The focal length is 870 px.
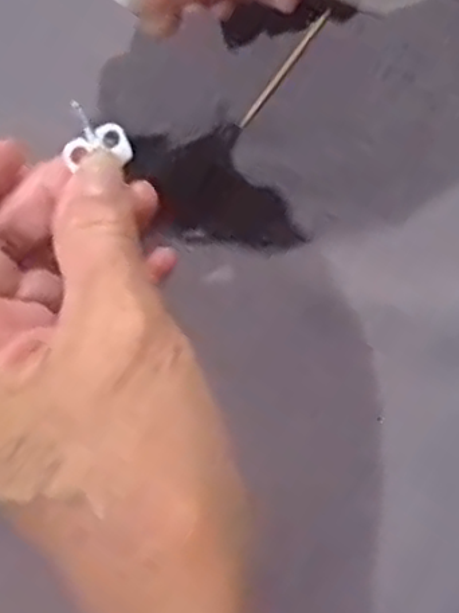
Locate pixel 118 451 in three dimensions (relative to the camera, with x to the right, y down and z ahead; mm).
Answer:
(-24, 31, 191)

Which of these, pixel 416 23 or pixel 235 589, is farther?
pixel 416 23

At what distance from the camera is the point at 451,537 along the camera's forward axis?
10.76 inches

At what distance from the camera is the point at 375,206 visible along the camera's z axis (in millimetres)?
291

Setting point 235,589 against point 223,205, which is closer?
point 235,589

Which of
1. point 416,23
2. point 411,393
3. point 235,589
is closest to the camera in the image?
point 235,589

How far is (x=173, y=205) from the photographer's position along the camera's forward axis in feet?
0.94

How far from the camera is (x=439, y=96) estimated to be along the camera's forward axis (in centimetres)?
30.0

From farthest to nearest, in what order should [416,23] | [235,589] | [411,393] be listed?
[416,23] → [411,393] → [235,589]

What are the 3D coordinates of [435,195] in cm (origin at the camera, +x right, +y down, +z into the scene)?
(7.0, -3.8, 29.4)

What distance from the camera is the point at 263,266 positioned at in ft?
0.93

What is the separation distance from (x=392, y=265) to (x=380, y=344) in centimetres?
2.7

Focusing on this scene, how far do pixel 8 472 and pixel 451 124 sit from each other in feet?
0.63

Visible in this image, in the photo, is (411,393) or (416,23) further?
(416,23)

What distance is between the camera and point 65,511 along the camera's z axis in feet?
0.63

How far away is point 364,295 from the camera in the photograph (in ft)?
0.93

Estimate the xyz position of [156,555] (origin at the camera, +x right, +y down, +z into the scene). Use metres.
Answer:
(-0.016, 0.052, 0.190)

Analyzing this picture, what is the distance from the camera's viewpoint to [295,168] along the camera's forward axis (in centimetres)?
29.0

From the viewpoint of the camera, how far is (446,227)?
0.29 metres

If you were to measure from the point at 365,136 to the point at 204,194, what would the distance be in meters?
0.06

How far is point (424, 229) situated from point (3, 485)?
0.16 metres

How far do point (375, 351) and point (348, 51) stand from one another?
0.11m
